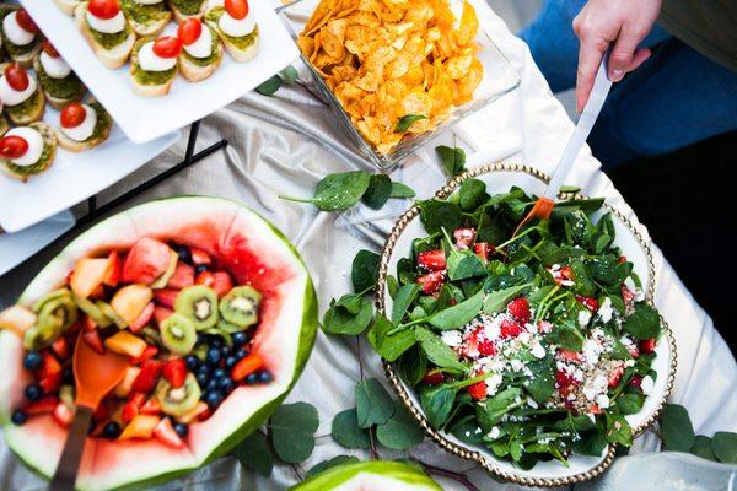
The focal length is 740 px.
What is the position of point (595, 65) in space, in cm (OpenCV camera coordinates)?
(34, -27, 111)

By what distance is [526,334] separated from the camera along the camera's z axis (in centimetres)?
95

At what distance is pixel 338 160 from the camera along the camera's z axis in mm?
1169

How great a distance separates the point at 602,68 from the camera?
1036 mm

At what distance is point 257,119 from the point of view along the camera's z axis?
45.0 inches

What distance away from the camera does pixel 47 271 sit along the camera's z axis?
0.75 meters

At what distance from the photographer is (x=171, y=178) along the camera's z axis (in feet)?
3.47

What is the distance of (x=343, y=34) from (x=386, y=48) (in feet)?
0.22

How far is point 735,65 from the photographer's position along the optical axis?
136 cm

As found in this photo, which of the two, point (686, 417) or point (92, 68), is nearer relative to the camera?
point (92, 68)

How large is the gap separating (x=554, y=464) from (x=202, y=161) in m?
0.65

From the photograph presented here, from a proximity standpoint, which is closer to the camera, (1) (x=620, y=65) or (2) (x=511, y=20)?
(1) (x=620, y=65)

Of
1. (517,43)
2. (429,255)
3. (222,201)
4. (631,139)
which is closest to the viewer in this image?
(222,201)

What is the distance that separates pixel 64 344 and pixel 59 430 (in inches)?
3.4

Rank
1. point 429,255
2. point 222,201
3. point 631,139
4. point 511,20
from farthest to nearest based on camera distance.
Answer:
1. point 511,20
2. point 631,139
3. point 429,255
4. point 222,201

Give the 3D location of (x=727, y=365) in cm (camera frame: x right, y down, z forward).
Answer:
(60, 20, 122)

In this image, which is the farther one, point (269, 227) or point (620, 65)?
point (620, 65)

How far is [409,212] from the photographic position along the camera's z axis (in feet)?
3.29

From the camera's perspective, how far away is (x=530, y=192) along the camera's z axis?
1104 mm

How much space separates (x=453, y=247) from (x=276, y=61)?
1.11 feet

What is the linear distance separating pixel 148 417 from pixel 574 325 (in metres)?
0.54

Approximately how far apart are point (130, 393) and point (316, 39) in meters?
0.59

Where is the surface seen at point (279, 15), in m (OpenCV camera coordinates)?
(-0.14, -0.35, 1.13)
